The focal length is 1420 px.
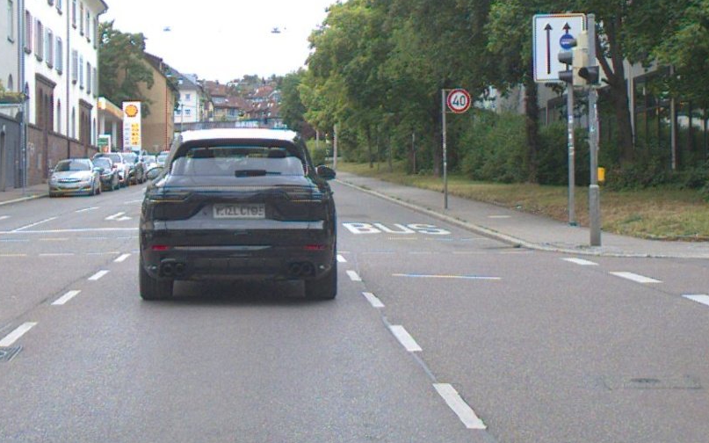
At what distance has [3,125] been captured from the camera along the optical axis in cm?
5766

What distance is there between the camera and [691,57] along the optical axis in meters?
27.5

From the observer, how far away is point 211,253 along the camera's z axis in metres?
13.0

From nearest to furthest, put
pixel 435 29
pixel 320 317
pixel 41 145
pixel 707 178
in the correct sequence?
1. pixel 320 317
2. pixel 707 178
3. pixel 435 29
4. pixel 41 145

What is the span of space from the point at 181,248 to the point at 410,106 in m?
46.4

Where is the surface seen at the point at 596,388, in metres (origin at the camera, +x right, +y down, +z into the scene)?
(1.50, 0.98, 8.92)

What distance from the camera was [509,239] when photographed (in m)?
25.0

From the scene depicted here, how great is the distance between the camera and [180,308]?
13.3 metres

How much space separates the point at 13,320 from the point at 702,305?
248 inches

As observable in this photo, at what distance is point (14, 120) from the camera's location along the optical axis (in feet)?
197

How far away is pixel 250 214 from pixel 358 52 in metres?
58.0

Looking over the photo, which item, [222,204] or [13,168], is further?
[13,168]

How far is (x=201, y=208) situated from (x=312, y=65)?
59.5m

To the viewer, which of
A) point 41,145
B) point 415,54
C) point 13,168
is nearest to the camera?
point 415,54

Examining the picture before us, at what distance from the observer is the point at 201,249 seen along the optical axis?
43.4 ft

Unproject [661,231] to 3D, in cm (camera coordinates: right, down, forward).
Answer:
(511, 15, 2397)

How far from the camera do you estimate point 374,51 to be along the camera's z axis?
59012mm

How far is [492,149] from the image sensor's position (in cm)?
5402

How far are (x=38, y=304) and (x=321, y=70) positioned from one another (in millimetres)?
60374

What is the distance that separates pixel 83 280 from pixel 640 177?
23.8 m

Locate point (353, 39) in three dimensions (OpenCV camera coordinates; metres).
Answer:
(-0.03, -8.66, 70.41)

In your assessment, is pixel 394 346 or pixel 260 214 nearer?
pixel 394 346

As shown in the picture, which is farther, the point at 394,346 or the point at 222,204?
the point at 222,204
